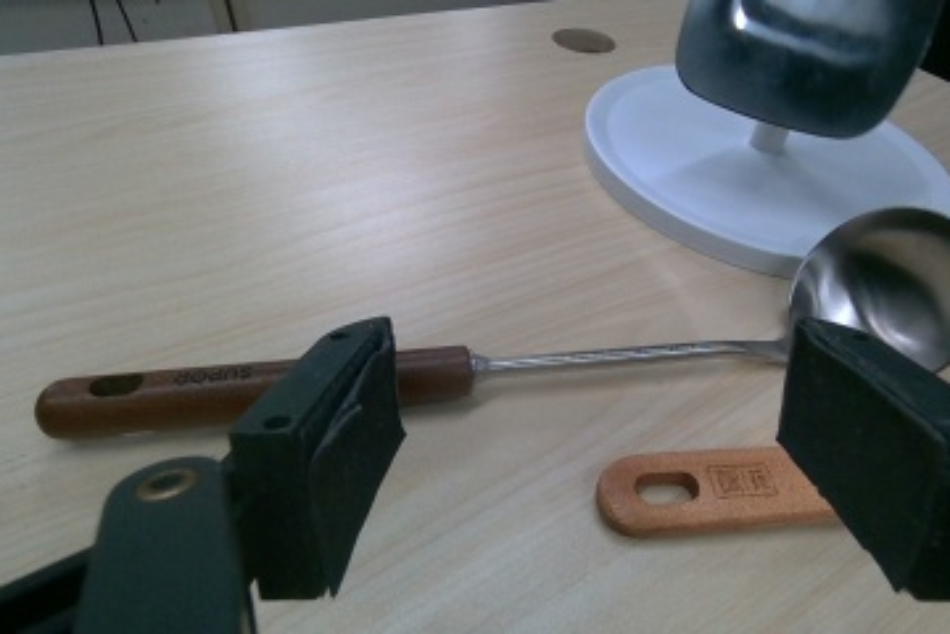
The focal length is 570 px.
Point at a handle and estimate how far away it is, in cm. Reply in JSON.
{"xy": [748, 487], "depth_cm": 17.4}
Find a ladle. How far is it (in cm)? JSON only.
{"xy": [893, 278], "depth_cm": 20.7}
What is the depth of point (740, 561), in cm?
16.7
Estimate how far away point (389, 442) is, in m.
0.09
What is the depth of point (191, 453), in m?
0.17
